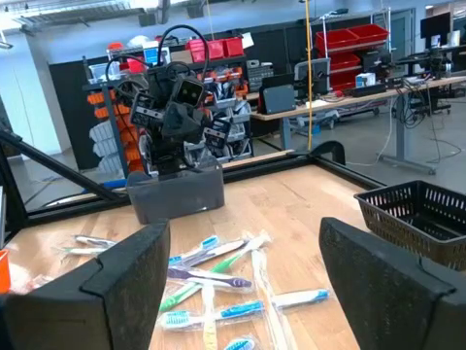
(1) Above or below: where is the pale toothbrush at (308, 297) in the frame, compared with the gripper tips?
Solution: Below.
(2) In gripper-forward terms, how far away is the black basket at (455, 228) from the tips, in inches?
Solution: 10.2 inches.
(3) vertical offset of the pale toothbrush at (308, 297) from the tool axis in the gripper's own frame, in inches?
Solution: Down by 7.4 inches.
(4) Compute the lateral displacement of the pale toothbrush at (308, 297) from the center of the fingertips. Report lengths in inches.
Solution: Right by 3.6 inches.
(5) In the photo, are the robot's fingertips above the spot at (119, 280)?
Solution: Yes.
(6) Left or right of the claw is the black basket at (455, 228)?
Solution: Right.
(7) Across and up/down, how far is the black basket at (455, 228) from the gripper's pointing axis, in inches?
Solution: Right by 12.0 inches, down by 5.9 inches.
